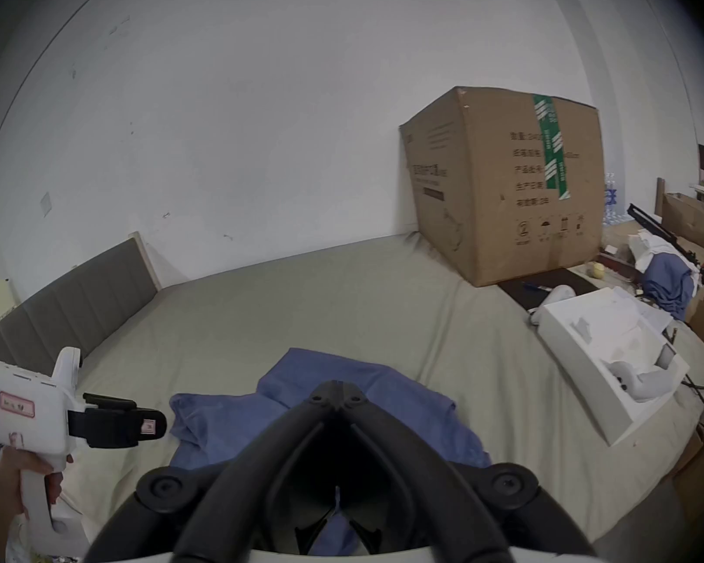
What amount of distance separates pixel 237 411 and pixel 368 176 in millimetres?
1023

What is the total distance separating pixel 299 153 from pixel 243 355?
2.907 ft

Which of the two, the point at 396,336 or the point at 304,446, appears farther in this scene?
the point at 396,336

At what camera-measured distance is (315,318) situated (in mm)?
616

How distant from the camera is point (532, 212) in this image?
1.698ft

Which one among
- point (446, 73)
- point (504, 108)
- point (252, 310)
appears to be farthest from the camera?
point (446, 73)

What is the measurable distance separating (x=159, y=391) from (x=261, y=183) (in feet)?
3.11

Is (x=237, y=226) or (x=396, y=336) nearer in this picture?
(x=396, y=336)

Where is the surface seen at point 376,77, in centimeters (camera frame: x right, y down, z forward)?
(12.7, -90.3, 85.6)

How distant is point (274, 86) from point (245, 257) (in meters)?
0.85

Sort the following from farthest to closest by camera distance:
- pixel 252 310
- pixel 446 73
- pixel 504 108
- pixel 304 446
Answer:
pixel 446 73 > pixel 252 310 > pixel 504 108 > pixel 304 446

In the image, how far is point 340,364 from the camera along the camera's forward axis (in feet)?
1.47

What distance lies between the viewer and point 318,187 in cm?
106.7

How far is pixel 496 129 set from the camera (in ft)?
1.43

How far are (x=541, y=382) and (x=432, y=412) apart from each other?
0.637ft

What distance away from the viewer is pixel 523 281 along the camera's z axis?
570 mm

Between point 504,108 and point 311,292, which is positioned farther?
point 311,292

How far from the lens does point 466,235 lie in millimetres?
609

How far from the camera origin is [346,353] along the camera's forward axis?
48.0cm

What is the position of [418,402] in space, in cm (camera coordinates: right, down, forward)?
(9.9, 17.7, 33.1)

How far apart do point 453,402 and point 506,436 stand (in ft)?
0.31

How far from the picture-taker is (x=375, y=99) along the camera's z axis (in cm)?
90.4

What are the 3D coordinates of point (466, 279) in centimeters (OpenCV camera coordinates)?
(32.7, -0.5, 66.0)
